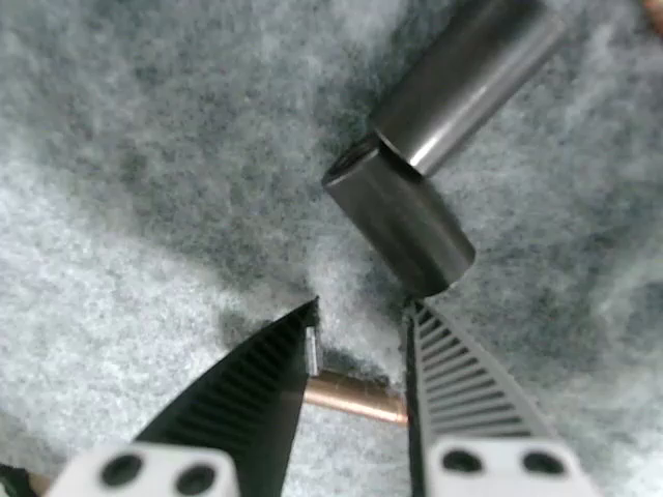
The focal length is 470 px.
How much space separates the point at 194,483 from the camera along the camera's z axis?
74 millimetres

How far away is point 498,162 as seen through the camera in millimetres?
104

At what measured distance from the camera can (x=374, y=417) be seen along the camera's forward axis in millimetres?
133

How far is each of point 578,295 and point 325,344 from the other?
66mm

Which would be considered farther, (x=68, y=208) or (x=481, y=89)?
(x=68, y=208)

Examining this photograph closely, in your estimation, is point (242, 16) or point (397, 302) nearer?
point (242, 16)

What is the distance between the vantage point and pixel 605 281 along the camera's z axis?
0.11 m

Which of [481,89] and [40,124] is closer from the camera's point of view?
[481,89]

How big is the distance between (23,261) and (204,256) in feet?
0.18

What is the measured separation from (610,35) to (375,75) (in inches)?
1.80

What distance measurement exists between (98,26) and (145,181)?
0.04m

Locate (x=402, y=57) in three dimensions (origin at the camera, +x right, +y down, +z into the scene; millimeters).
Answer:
(15, -40, 97)

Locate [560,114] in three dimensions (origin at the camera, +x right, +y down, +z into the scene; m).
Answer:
(0.048, -0.028, 0.098)

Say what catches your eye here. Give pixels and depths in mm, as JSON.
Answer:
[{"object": "copper bolt shaft", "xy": [353, 399], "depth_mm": 132}]

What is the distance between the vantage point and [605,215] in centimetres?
10.6

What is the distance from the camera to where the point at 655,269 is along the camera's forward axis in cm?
11.0

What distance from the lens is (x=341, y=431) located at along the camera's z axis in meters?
0.14

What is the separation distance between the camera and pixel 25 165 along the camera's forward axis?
11.9cm
